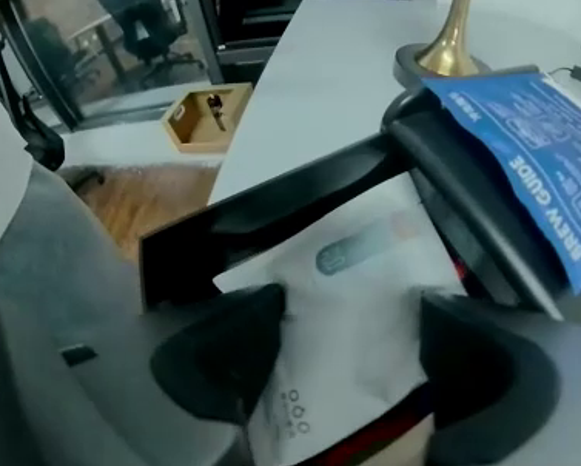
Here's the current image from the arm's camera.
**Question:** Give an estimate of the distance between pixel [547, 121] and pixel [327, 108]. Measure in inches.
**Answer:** That's roughly 7.2 inches.

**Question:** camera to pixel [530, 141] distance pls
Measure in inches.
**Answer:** It's about 2.1 inches away.

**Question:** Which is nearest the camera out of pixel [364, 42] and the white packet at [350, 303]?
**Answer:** The nearer one is the white packet at [350, 303].

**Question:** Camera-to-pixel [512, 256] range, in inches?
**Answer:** Roughly 2.1 inches from the viewpoint.

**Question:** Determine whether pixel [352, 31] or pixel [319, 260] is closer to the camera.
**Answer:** The closer one is pixel [319, 260].

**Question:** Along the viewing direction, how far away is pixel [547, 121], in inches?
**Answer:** The camera is 2.1 inches from pixel [547, 121].

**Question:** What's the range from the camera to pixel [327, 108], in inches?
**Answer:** 7.9 inches, roughly.

